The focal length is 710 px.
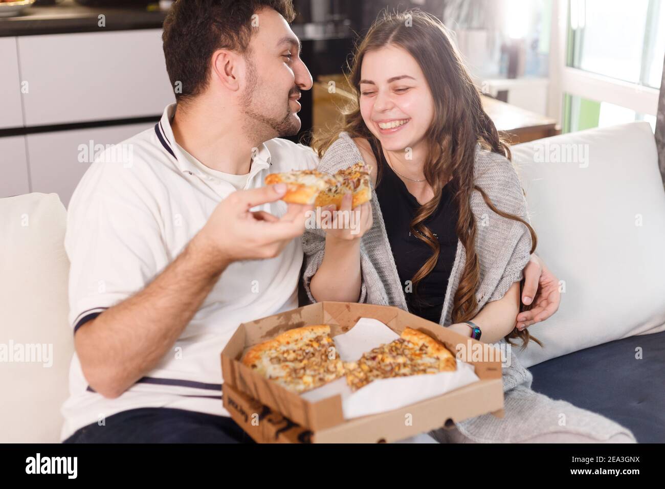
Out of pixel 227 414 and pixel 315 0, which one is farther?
pixel 315 0

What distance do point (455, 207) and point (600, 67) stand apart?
2.19 metres

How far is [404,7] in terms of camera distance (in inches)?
148

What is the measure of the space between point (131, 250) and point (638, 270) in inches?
55.5

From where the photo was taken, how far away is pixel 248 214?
3.91 ft

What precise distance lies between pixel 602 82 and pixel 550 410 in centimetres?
241

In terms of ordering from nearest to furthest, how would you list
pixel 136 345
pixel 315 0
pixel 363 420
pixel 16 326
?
pixel 363 420, pixel 136 345, pixel 16 326, pixel 315 0

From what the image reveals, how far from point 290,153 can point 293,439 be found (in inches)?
34.8

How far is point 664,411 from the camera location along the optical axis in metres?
1.72

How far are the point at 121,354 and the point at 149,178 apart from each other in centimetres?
36

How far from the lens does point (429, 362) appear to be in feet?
4.03

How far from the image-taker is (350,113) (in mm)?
1935

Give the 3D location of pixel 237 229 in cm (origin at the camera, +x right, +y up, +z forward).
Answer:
(-16, 2, 118)

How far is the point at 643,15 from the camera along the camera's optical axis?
3.18 meters

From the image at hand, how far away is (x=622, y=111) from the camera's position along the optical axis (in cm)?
338

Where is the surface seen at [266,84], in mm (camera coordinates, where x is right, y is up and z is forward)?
(-146, 353, 1569)

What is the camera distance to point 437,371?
47.2 inches

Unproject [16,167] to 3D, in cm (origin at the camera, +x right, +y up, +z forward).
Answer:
(-133, 32, 300)

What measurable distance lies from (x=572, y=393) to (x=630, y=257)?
1.51ft

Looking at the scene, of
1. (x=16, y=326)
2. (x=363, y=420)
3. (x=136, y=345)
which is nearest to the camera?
(x=363, y=420)

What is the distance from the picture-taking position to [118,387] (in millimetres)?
1311

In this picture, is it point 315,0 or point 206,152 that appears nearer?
point 206,152

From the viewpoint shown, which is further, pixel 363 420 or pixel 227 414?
pixel 227 414
